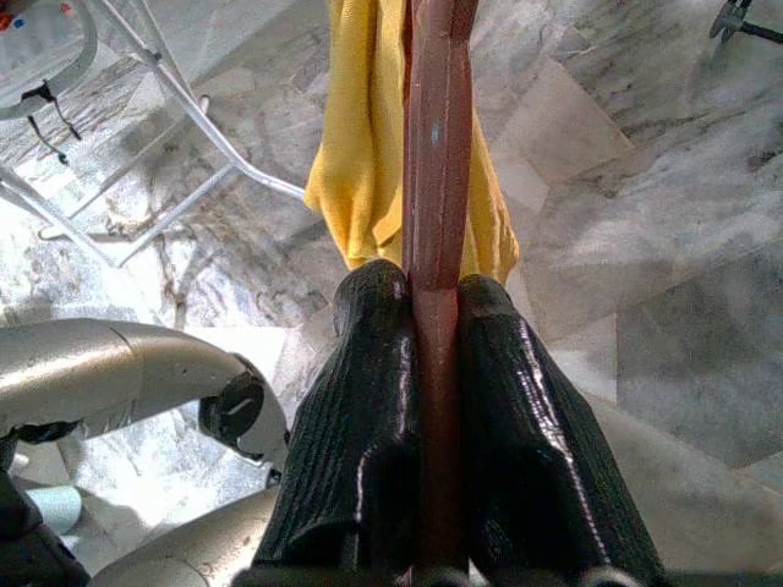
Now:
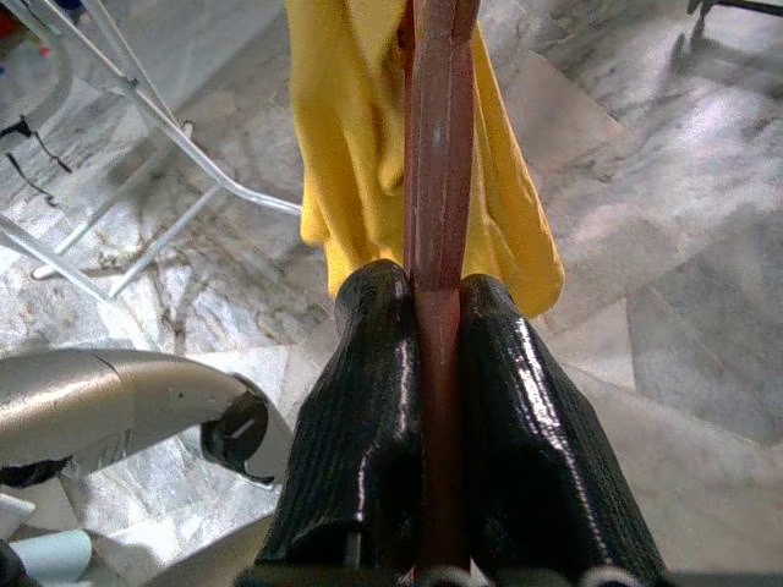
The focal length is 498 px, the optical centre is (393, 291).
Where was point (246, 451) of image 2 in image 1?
[240, 429]
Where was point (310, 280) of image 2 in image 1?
[312, 266]
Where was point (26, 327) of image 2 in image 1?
[30, 285]
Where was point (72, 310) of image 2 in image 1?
[77, 272]
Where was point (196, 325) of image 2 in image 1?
[197, 300]
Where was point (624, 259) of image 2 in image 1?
[620, 276]
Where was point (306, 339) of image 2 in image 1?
[304, 323]
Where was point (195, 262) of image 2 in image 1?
[201, 237]
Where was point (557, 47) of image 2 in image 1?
[577, 57]
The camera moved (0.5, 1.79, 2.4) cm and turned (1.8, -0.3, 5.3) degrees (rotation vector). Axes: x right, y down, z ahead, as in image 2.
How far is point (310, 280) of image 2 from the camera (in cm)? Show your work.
Same point in image 1: (312, 266)
Lens distortion: small
With the camera's turn undone = (312, 266) rotated by (-1.8, 0.3, -5.3) degrees = (314, 289)
Shift in y = 289 - 280 = 9 px, too small to triangulate
Estimated depth: about 102.4 cm
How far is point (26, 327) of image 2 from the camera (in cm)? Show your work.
Same point in image 1: (30, 285)
Lens distortion: small
With the camera's turn undone = (30, 285) rotated by (-1.8, 0.3, -5.3) degrees = (35, 334)
Shift in x = 35 - 26 = 9 px, too small to triangulate
Estimated depth: about 116.6 cm
